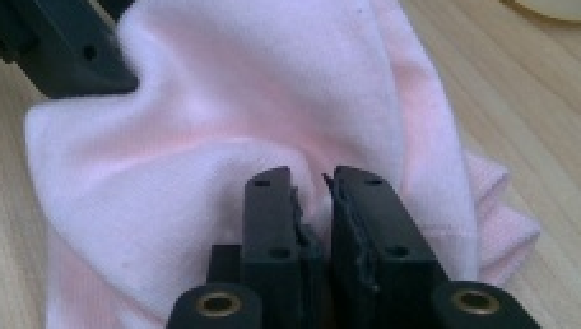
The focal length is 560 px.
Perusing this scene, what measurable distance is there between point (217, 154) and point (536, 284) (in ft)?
0.256

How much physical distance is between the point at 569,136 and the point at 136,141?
0.360ft

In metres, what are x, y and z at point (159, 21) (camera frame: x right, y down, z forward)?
(-0.023, -0.025, 0.096)

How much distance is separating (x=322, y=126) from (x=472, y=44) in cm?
8.1

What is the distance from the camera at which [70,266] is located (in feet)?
0.297

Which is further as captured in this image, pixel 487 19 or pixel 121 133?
pixel 487 19

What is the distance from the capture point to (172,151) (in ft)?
0.305

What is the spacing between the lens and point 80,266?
8.8 centimetres

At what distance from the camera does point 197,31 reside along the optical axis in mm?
95

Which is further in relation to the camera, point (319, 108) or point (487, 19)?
point (487, 19)

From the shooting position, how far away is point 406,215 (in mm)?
79

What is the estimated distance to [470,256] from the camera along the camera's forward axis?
84 millimetres

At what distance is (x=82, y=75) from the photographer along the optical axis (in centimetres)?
9.3

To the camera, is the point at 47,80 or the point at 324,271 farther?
the point at 47,80

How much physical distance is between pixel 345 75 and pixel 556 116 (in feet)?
0.273

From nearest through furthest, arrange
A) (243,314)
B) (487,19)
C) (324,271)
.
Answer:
(243,314) < (324,271) < (487,19)

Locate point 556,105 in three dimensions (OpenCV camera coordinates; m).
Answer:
(0.069, -0.015, 0.148)

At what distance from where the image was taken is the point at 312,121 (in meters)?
0.092

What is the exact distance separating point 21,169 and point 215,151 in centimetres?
5.6

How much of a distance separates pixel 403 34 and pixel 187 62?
3.7cm

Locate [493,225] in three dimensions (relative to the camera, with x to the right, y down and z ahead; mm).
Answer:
(36, 11, 101)

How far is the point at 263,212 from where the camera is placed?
8.1 centimetres

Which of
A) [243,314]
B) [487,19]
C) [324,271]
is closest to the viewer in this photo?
[243,314]
